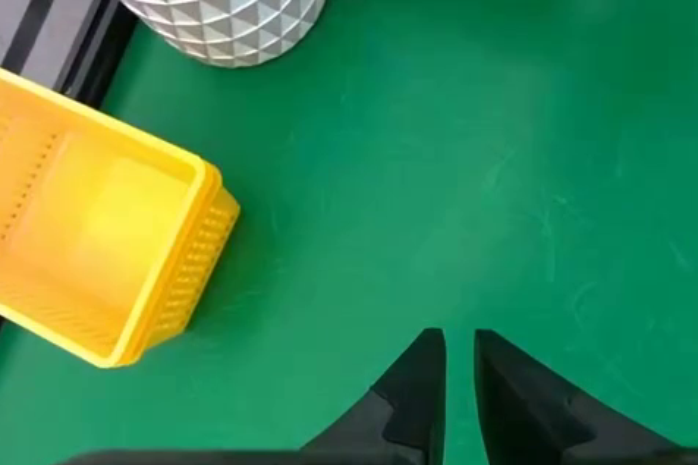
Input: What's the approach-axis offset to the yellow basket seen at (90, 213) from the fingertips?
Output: about 20.1 cm
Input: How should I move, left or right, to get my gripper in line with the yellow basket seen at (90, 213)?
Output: left
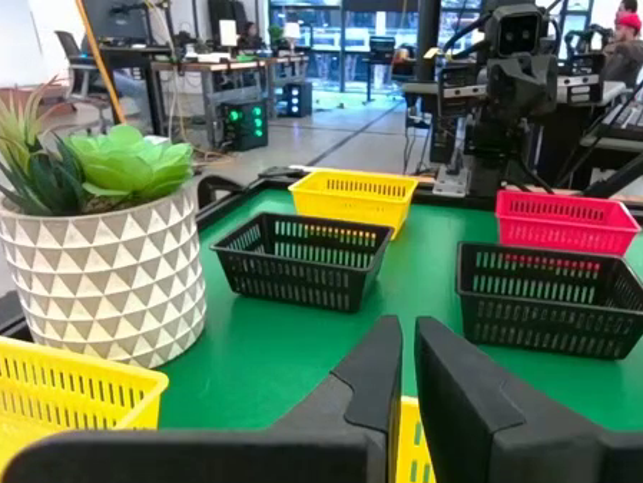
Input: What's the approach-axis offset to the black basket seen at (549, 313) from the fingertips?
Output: about 23.1 cm
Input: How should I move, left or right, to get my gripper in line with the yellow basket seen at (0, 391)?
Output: left
